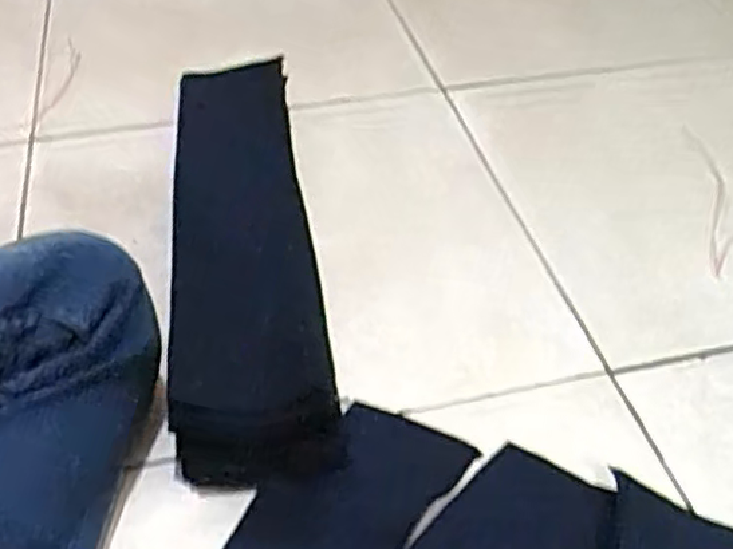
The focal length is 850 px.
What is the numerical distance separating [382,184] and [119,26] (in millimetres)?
675

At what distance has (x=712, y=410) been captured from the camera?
1.766ft

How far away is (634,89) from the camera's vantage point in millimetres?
843

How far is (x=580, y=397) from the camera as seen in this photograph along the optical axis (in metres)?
0.552

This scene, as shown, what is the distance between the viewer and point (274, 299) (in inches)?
24.45

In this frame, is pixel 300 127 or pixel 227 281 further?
pixel 300 127

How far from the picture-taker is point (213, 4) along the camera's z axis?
118.9 centimetres

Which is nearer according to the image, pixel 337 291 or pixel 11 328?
pixel 11 328

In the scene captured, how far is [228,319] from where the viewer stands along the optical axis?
60.6 centimetres

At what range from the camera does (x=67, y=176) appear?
783mm

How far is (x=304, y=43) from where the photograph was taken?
115.8 centimetres

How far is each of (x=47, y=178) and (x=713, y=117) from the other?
2.107ft

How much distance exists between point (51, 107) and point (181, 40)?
416 mm

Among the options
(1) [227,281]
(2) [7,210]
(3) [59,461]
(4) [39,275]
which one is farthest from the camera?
(2) [7,210]

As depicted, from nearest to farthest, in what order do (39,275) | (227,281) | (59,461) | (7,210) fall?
(59,461) → (39,275) → (227,281) → (7,210)

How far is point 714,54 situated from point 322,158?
454 millimetres

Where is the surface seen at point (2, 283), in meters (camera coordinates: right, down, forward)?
(-0.197, 0.005, 0.470)

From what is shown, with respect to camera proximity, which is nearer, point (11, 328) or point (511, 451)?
point (11, 328)

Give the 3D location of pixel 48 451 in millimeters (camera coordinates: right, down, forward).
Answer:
(-159, 89, 433)

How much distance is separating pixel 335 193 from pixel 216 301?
0.524 feet

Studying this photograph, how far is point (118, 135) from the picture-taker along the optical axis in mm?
800

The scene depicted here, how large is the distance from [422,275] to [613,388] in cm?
17.4

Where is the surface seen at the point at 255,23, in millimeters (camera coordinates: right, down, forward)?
(-151, -343, 1169)
